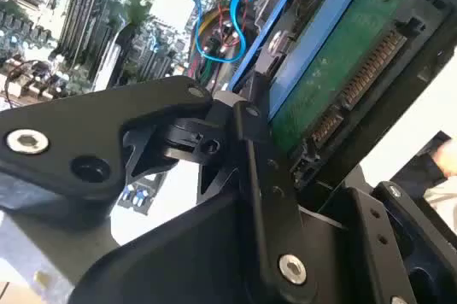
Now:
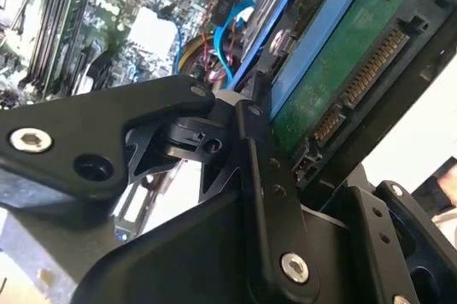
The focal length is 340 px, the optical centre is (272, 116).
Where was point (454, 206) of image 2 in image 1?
[446, 178]
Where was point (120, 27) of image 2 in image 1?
[142, 3]
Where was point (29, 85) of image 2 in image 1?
[59, 56]
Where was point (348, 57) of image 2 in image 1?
on the gripper
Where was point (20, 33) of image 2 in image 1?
[52, 8]
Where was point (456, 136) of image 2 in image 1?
[446, 108]
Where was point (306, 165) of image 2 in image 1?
moved
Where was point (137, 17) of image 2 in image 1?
out of view
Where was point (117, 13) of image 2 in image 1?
out of view
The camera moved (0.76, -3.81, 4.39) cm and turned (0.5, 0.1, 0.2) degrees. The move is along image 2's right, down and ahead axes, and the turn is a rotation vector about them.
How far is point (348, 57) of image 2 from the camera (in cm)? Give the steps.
In image 1: it moves with the camera, so can't triangulate
Depth by eye ≈ 10.5 cm
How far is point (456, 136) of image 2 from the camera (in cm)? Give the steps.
In image 1: (446, 108)
Lens distortion: small
Without the rotation = (446, 108) rotated by (-0.5, -0.1, -0.2) degrees = (445, 110)
Disparity in y = 110 - 136 = -26 px
Pixels from centre = 110 - 116 = -6 px
Depth = (focal length * move down - pixels from centre * move ahead) / disparity = (340 * (-3.81) - (-6) * 4.39) / (-26) = (-1295.4 - (-26.34)) / (-26) = -1269.06 / (-26) = 48.8 cm
